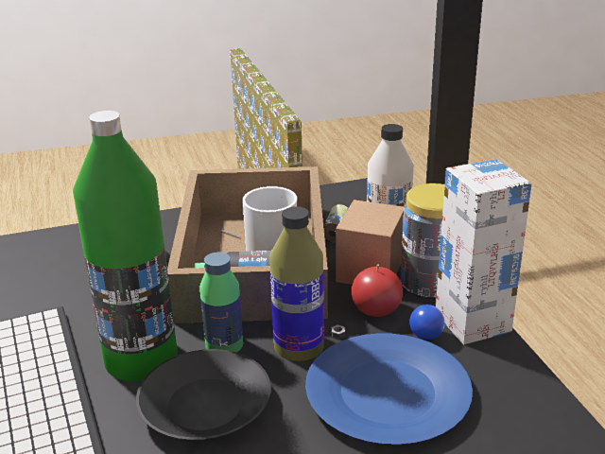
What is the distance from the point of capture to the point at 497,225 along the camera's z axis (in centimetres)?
90.0

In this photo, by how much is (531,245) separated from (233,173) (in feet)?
5.912

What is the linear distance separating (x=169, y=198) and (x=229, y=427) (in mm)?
2386

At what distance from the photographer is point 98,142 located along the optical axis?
808 mm

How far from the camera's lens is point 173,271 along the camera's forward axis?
3.245ft

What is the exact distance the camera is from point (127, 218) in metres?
0.822

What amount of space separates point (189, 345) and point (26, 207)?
7.682ft

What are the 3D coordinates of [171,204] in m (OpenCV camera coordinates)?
(-0.512, -0.087, 3.109)

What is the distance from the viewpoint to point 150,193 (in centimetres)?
83.5

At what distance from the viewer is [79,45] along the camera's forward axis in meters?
3.426

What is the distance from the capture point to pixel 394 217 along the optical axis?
3.535ft

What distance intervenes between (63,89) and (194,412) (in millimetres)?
2905

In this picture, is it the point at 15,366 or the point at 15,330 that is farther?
the point at 15,330

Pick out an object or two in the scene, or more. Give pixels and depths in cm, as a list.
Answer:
- bottle (297, 289): 90.0 cm
- box (369, 239): 104.6 cm

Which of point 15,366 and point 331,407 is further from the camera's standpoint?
point 15,366

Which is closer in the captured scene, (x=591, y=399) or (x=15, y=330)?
(x=15, y=330)

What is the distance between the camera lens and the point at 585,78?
4.049 metres

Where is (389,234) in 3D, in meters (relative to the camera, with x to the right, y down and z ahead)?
(0.114, 0.009, 1.038)
